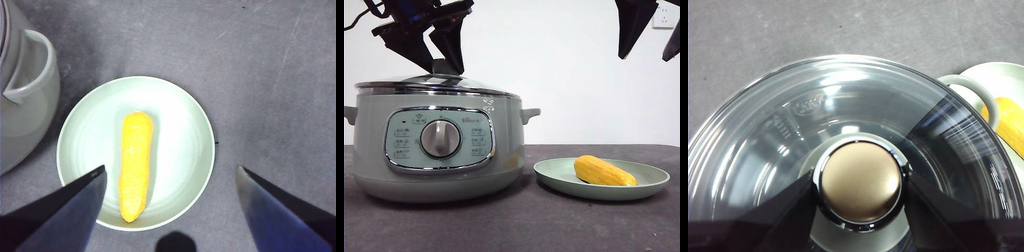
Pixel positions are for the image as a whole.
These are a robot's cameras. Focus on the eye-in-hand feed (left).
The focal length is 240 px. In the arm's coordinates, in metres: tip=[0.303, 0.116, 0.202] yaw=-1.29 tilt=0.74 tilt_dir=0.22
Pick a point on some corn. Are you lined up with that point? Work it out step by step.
Corn: at (135, 165)
Where the gripper would land if it went straight down: (162, 197)
Offset right in the picture ~ -0.035 m
Offset up in the picture ~ 0.034 m
Picture right, in the arm's axes = (cos(yaw), sin(yaw)) = (cos(-1.29), sin(-1.29)) = (0.277, -0.961)
Picture up, in the arm's axes = (-sin(yaw), cos(yaw)) = (0.961, 0.277)
Move = offset right * picture right + offset up * picture up = -0.035 * (0.277, -0.961) + 0.034 * (0.961, 0.277) = (0.023, 0.043) m
Goal = tip + move = (0.303, 0.116) + (0.023, 0.043) = (0.326, 0.159) m
Length of the move = sqrt(0.023**2 + 0.043**2) = 0.049 m
Lined up (within 0.02 m)? 0.049 >= 0.02, so no
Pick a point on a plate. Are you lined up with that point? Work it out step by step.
Plate: at (184, 152)
Where the gripper would land if it went straight down: (162, 197)
Offset right in the picture ~ 0.027 m
Offset up in the picture ~ 0.059 m
Picture right, in the arm's axes = (cos(yaw), sin(yaw)) = (cos(-1.29), sin(-1.29)) = (0.277, -0.961)
Picture up, in the arm's axes = (-sin(yaw), cos(yaw)) = (0.961, 0.277)
Move = offset right * picture right + offset up * picture up = 0.027 * (0.277, -0.961) + 0.059 * (0.961, 0.277) = (0.064, -0.010) m
Goal = tip + move = (0.303, 0.116) + (0.064, -0.010) = (0.367, 0.106) m
Length of the move = sqrt(0.064**2 + (-0.010)**2) = 0.065 m
Lined up (within 0.02 m)? 0.065 >= 0.02, so no
